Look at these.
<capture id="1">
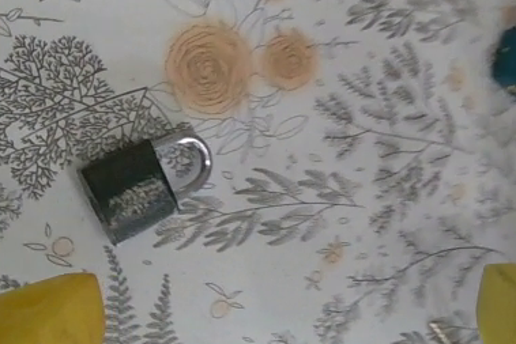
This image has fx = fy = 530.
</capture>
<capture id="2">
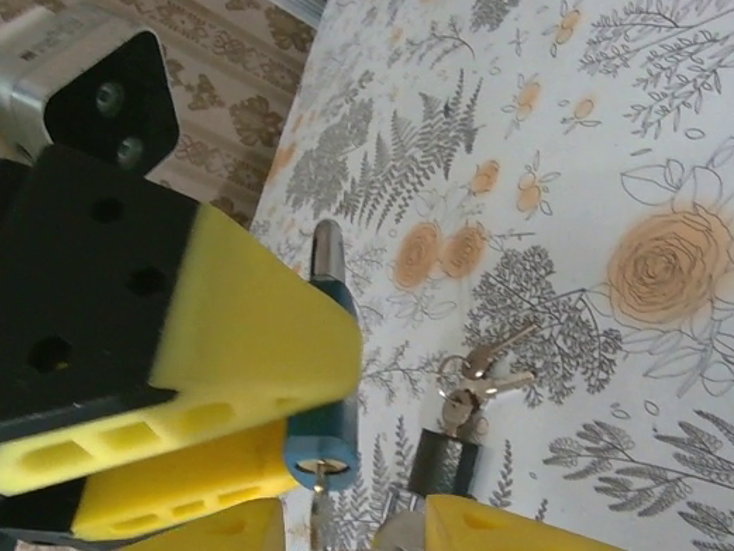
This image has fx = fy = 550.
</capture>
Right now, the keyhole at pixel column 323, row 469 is 0.8 in from the gripper tips.
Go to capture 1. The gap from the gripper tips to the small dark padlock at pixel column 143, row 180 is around 4.7 in.
